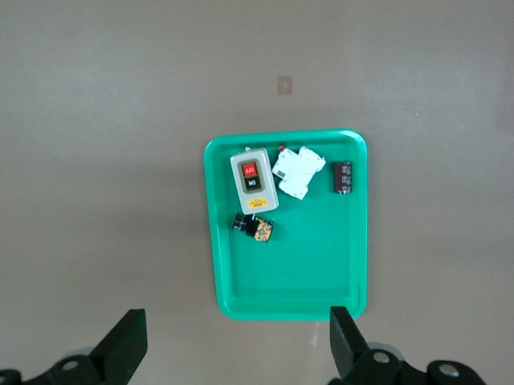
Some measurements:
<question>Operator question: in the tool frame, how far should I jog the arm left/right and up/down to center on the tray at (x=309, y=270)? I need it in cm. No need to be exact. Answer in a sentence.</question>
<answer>To center the tray at (x=309, y=270) on the tool axis, the gripper moves 10 centimetres to the right and 11 centimetres down.</answer>
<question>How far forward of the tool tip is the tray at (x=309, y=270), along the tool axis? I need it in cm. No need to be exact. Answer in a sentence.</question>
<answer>Only counting the approach direction, the tray at (x=309, y=270) is forward of the fingertip plane by 39 centimetres.</answer>
